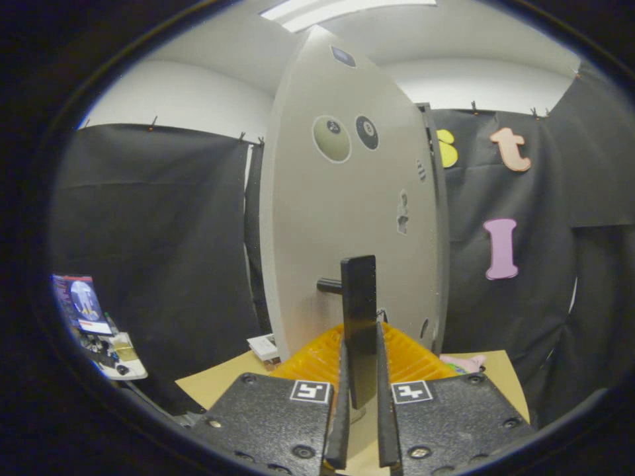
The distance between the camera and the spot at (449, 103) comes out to 38.5 inches.
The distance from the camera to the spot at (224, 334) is 36.3 inches.
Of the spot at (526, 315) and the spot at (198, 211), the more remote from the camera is the spot at (198, 211).
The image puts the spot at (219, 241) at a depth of 39.4 inches.
